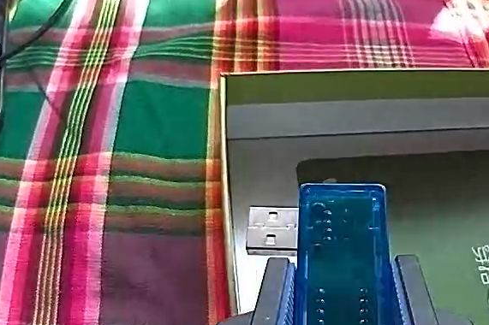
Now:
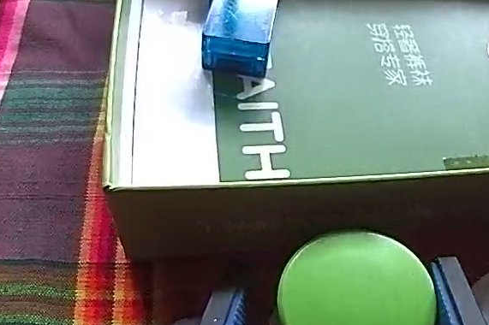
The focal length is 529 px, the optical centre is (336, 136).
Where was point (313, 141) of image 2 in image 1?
out of view
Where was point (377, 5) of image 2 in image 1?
[478, 219]
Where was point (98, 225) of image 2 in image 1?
out of view
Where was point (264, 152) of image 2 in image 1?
out of view
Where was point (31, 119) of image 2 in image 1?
out of view
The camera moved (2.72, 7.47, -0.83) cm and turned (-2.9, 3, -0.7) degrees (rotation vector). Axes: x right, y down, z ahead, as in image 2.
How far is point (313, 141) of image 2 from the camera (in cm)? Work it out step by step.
Same point in image 1: out of view, so can't triangulate
Depth by eye ≈ 16.0 cm
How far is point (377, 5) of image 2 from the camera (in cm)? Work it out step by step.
Same point in image 1: (478, 219)
Lens distortion: too large to triangulate
Depth by eye ≈ 20.7 cm
